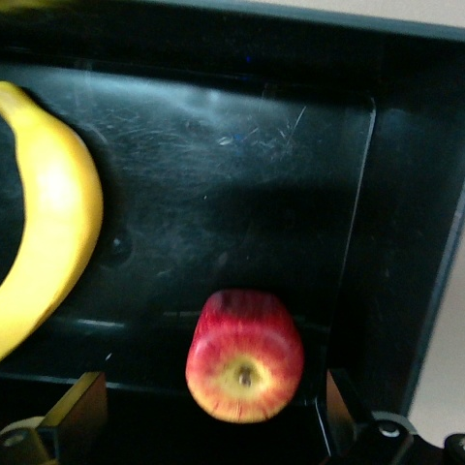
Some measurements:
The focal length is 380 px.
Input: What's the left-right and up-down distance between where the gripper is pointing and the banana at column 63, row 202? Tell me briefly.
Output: About 8.5 cm to the left and 7.7 cm up.
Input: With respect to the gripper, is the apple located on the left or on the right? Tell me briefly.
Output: Right, I think.
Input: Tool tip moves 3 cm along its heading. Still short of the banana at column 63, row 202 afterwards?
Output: yep
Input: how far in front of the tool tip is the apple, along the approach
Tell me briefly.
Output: Around 3.1 cm to go.
